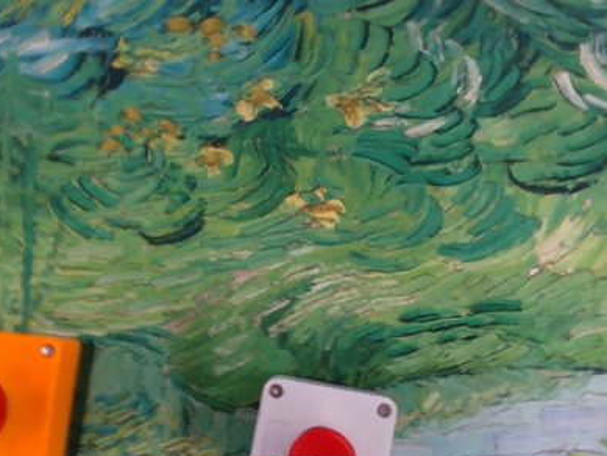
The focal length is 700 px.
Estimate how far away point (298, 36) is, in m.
0.46
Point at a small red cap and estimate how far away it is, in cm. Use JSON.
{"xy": [320, 444], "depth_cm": 33.5}
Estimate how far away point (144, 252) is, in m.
0.45
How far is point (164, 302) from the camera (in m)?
0.44
